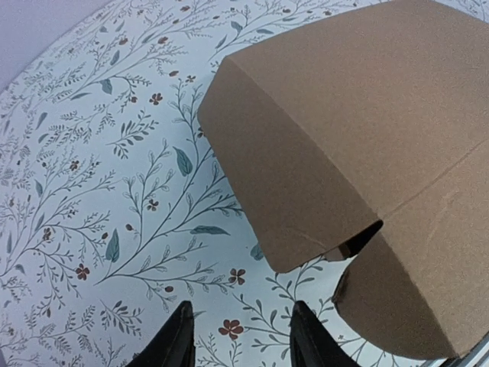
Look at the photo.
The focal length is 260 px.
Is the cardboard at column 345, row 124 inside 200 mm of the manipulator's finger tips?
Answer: Yes
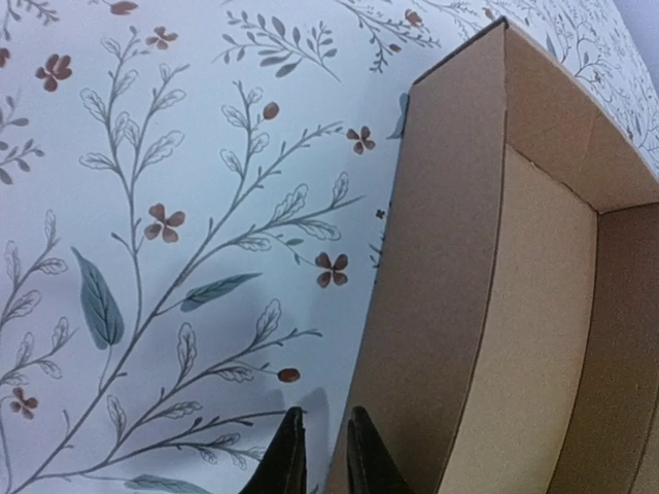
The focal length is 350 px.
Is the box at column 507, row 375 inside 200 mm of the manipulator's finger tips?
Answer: Yes
